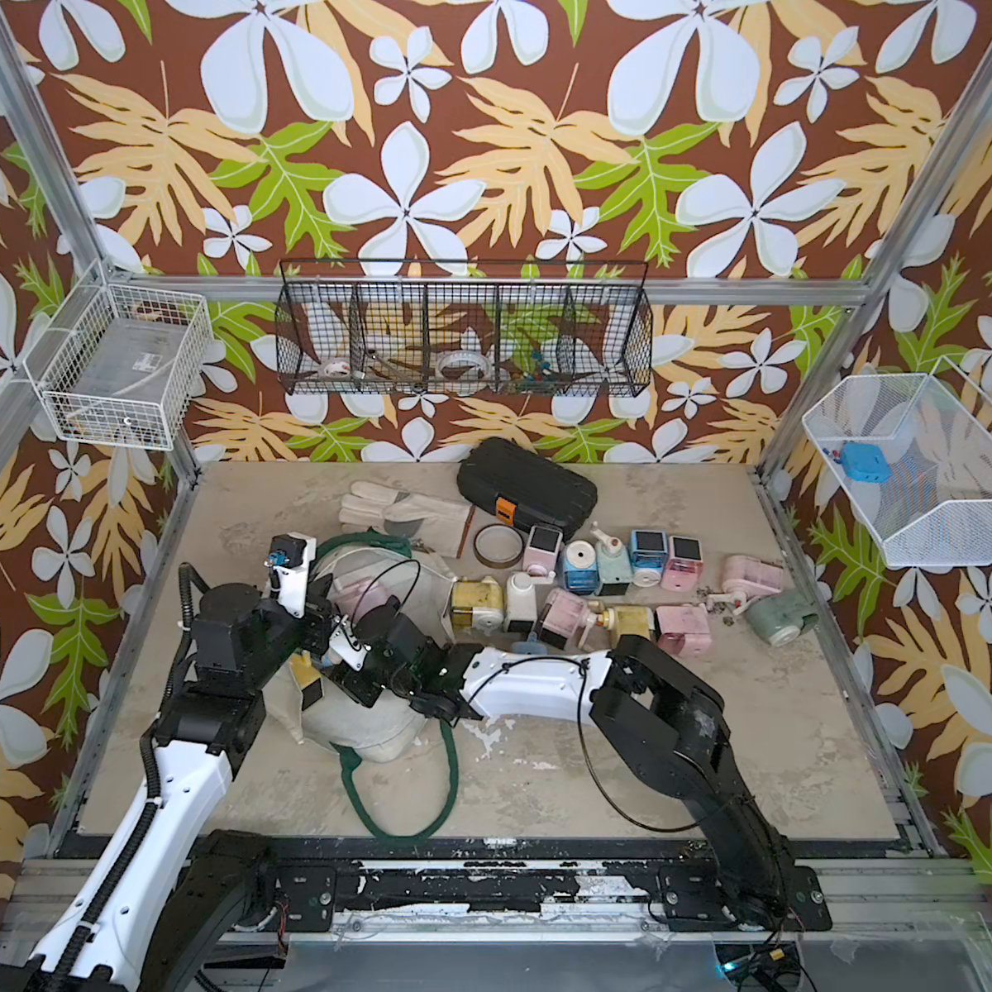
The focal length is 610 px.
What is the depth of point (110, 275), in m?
0.927
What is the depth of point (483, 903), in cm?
76.2
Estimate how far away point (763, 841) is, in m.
0.624
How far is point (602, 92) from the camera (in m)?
0.759
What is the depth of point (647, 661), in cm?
55.3
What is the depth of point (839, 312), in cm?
99.8
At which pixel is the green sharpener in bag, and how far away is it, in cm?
(780, 617), 96.1 cm
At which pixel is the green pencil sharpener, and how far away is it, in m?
(614, 579), 1.000 m
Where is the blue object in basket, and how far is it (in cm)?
(860, 461), 87.6 cm
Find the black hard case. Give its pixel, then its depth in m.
(522, 486), 1.129 m
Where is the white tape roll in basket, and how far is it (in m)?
(457, 364), 1.004 m
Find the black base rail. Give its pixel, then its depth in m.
(403, 883), 0.774 m
